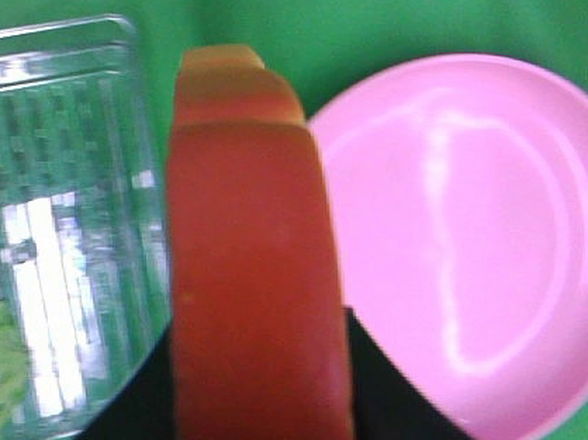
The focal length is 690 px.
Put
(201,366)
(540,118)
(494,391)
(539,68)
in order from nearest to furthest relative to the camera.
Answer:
(201,366)
(539,68)
(540,118)
(494,391)

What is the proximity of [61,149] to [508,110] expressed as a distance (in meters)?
0.22

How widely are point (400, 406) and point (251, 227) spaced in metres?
0.03

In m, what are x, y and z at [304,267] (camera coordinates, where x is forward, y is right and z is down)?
(0.076, 0.001, 0.005)

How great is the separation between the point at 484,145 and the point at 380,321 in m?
0.11

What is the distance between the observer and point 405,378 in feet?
0.31

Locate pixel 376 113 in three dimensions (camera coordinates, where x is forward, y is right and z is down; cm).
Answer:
(34.3, 4.1, -5.3)

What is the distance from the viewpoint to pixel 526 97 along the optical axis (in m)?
0.35

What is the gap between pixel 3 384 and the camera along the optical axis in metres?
0.33

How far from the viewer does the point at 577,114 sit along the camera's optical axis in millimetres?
357

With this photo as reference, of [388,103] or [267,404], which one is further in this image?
[388,103]

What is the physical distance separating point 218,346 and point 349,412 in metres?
0.02

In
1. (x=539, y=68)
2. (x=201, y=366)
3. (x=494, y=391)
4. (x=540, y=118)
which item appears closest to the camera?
(x=201, y=366)

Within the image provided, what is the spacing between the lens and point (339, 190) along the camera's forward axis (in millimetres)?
354

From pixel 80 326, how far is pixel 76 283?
0.071 feet

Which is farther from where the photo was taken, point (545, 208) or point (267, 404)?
point (545, 208)

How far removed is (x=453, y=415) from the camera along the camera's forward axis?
0.38m

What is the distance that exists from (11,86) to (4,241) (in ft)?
0.24

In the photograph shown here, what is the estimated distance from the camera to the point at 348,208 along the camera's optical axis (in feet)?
1.17

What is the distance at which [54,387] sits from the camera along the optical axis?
34.0cm

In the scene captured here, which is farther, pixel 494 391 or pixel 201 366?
pixel 494 391

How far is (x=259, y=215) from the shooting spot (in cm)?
7.6

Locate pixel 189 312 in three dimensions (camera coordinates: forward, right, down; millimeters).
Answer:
(73, -11, 10)
